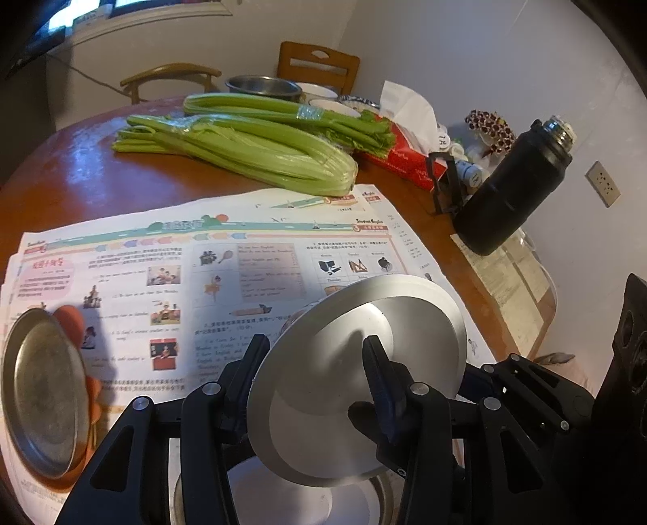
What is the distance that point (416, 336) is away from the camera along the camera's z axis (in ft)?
0.410

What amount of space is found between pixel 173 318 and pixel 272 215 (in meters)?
0.160

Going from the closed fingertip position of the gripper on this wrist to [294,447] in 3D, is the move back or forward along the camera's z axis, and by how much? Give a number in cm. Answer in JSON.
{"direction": "back", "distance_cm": 3.6}

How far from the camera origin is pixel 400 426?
65 mm

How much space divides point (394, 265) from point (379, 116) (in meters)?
0.297

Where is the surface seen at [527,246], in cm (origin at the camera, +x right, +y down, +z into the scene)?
(58.7, -8.5, 51.9)

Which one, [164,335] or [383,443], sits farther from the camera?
[164,335]

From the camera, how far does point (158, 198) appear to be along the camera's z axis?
248 millimetres

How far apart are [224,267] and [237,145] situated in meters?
0.168

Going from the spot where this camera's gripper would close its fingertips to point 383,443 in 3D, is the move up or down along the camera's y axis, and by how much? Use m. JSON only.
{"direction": "down", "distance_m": 0.034}

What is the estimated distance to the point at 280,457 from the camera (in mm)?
81

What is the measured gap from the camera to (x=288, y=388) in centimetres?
11.1

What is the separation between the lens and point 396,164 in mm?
412

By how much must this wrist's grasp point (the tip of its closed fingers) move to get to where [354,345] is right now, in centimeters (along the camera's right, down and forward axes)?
(1.9, 0.2, -0.3)

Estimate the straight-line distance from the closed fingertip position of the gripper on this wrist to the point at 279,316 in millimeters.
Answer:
93

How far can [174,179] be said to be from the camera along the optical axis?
0.892 ft

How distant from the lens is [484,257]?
1.292ft

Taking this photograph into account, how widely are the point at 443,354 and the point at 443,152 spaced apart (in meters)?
0.414

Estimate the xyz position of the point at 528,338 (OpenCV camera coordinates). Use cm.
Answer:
(37.7, 11.1, 32.1)

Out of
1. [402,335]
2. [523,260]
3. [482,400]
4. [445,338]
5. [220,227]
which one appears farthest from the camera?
[523,260]

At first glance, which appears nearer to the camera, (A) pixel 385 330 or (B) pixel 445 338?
(B) pixel 445 338

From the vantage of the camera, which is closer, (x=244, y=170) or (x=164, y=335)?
(x=164, y=335)

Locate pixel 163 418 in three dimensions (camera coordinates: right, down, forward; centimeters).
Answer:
(-5.2, 4.8, 6.1)

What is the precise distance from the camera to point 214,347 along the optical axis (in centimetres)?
18.4

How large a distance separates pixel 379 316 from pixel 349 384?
0.041 meters

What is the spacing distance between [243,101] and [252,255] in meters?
0.301

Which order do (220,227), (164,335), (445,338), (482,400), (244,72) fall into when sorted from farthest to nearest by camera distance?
(244,72), (220,227), (164,335), (445,338), (482,400)
